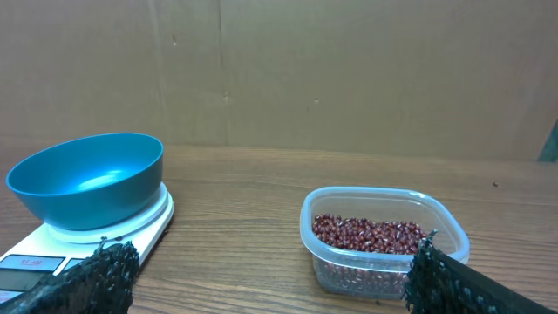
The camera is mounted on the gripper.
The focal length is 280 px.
Is it true that the blue bowl at (93, 168) is anywhere but the right half of the image?
Options: yes | no
yes
If this photo were rotated 90 degrees clockwise, would the white scale at (55, 248) end up nearer the bottom or top?
Options: bottom | top
top
Dragging the blue bowl at (93, 168) to the left in the image: away from the centre or toward the centre?
Options: away from the centre | toward the centre
away from the centre
